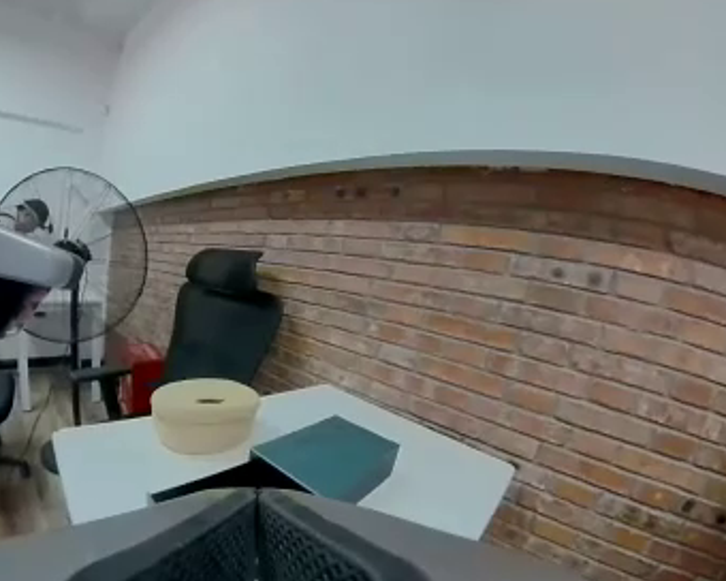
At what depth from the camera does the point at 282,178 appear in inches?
47.47

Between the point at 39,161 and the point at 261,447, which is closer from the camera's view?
the point at 261,447

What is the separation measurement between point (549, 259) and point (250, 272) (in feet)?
2.841

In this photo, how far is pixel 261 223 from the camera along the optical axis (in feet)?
4.237

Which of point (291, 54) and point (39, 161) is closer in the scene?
point (291, 54)

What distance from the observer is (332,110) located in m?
0.971

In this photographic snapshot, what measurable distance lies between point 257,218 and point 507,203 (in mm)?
929

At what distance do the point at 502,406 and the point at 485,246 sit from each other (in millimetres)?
404

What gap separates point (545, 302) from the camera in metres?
0.793

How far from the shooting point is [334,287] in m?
1.092

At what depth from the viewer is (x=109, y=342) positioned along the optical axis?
7.081 ft

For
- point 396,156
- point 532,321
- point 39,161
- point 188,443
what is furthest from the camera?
point 39,161

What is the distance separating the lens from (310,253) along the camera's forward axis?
115.6 centimetres

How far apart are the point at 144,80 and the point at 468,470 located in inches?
112.62

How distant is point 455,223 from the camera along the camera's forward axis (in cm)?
91.6

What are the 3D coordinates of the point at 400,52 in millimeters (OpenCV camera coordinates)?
(141, -669, 862)

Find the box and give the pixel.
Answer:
(329,458)

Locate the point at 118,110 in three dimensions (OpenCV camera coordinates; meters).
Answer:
(-1.915, -1.643, 2.079)
